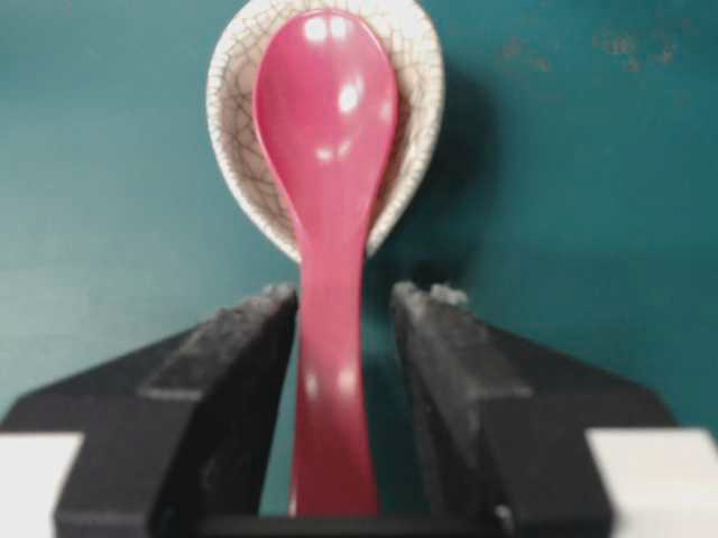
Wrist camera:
The surface at 701,251 sits deeper in the scene than the surface at 24,423, by 0.095 m.
The front-to-back separation from the surface at 228,67 back to the surface at 135,37 is 0.047 m.
In camera coordinates, the surface at 635,312 has a depth of 0.179 m.
By my estimate, the surface at 114,259 is 0.209 m from the camera.
In camera coordinates, the surface at 104,487 has a depth of 0.077 m.
The Euclidean distance from the surface at 228,67 to the surface at 701,251 measures 0.130 m.
